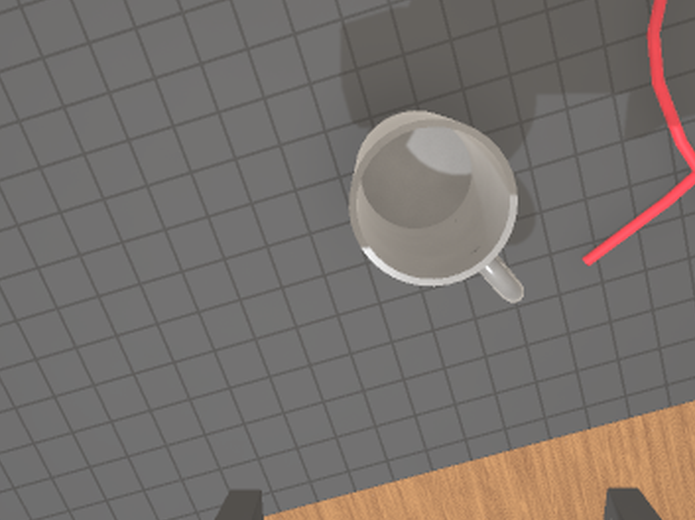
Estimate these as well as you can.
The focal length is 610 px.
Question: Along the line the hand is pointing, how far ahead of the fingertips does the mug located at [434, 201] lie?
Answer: Approximately 21.9 centimeters

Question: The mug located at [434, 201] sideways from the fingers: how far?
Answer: 1.5 centimeters right

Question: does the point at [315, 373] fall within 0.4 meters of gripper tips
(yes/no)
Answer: Yes

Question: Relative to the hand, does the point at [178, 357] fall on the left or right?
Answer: Left

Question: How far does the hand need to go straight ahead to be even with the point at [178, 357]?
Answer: Approximately 21.6 centimeters

